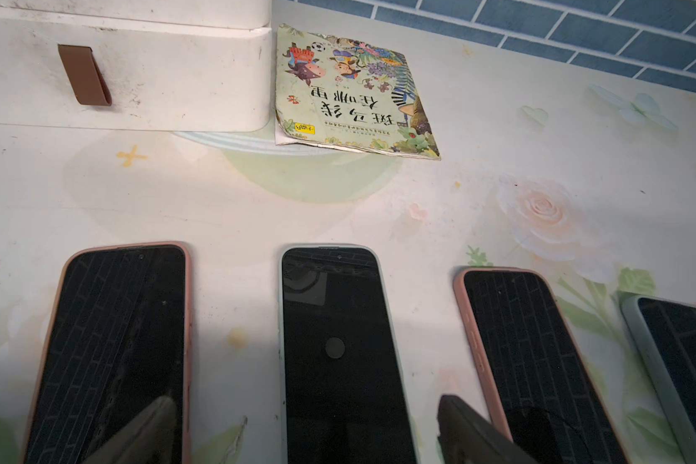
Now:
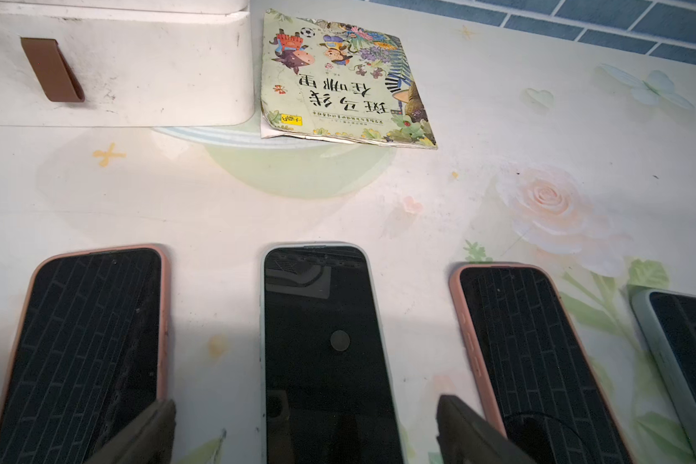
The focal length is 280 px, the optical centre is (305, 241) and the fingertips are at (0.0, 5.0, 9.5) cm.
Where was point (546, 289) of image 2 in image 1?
[544, 293]
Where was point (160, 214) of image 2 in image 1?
[181, 213]
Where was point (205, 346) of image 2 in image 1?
[226, 338]
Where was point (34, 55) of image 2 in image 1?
[69, 61]
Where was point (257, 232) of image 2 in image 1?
[273, 233]
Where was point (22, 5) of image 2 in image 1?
[62, 15]
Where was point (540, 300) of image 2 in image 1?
[538, 303]
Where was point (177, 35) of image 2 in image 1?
[204, 47]
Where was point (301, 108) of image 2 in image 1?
[313, 118]
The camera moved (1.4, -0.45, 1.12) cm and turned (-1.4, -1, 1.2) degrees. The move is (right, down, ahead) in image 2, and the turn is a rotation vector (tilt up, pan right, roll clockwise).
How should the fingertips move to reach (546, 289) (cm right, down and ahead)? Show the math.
Same point in image 1: (544, 293)
Lens distortion: small
With the camera's turn undone = (544, 293) rotated by (1.4, 1, -1.2) degrees = (553, 282)
Disparity in x = 553 − 546 = 7 px, too small to triangulate
Estimated depth ≈ 19.3 cm
Right of the camera ≈ 16.6 cm
Down from the camera ≈ 3.0 cm
From the fingertips = (right, down, depth) − fingertips = (16.6, 3.0, 19.3) − (0.0, 5.0, 9.5) = (16.6, -2.0, 9.8) cm
Between the fingers? no
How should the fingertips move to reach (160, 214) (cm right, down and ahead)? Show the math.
Same point in image 1: (181, 213)
Lens distortion: small
With the camera's turn undone = (181, 213) rotated by (1.4, 1, -1.2) degrees = (186, 209)
Disparity in x = 186 − 160 = 26 px
Pixels from centre = 186 − 305 = -119 px
Depth = (focal length × move right − pixels from centre × move ahead) ÷ disparity = (280 × 1.4 − (-119) × 1.12) ÷ 26 = (392 − (-133.28)) ÷ 26 = 525.28 ÷ 26 = 20.2 cm
Right of the camera = (x − centre x) × depth ÷ focal length = (160 − 305) × 20.2 ÷ 280 = -10.5 cm
Down from the camera = (y − centre y) × depth ÷ focal length = (214 − 241) × 20.2 ÷ 280 = -1.9 cm
From the fingertips = (right, down, depth) − fingertips = (-10.5, -1.9, 20.2) − (0.0, 5.0, 9.5) = (-10.5, -6.9, 10.7) cm
Between the fingers? no
